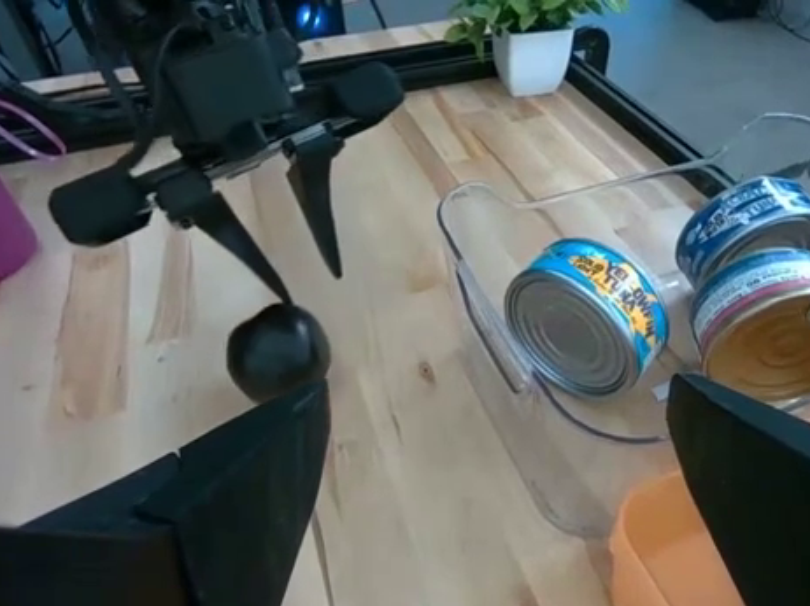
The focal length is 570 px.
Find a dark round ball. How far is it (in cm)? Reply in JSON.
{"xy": [279, 358], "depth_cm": 30.1}
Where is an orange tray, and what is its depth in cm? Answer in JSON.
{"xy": [658, 508], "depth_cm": 23.5}
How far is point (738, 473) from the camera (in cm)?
8.5
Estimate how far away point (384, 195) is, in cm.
47.8
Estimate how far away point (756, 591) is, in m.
0.08
